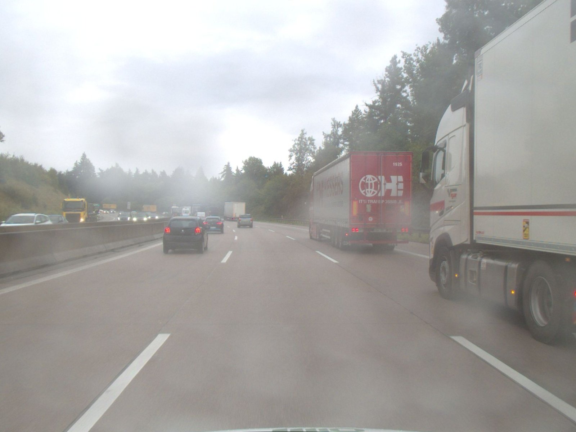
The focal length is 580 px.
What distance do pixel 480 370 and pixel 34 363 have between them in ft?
14.9

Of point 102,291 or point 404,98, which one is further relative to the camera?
point 404,98

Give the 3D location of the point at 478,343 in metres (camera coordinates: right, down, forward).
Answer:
(2.29, 1.47, 7.02)

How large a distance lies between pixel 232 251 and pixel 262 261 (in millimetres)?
5916

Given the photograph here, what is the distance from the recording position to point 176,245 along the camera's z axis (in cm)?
2156

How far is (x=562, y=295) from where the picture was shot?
6.00m

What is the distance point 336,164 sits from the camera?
882 inches

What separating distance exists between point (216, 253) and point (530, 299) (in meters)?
18.5

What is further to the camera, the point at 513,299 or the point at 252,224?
the point at 252,224

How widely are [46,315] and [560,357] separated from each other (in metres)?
7.09

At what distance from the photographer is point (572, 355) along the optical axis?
6006 millimetres

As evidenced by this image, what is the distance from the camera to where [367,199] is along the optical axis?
22416mm

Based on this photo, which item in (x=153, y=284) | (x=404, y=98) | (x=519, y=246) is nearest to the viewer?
(x=519, y=246)

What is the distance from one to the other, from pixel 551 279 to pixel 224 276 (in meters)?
9.11

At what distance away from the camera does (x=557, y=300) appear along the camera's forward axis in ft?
19.5

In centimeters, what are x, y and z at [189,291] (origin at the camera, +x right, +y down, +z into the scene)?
(-204, 149, 1207)

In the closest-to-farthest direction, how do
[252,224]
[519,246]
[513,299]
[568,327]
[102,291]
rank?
[568,327], [513,299], [519,246], [102,291], [252,224]

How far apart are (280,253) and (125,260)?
581 cm

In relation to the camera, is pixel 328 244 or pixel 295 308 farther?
pixel 328 244

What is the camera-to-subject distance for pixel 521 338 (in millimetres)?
7280

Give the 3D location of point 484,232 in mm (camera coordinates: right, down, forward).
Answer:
(3125, 254, 9255)

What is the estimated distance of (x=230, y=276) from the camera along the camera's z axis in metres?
14.9

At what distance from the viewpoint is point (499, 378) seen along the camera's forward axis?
559 cm
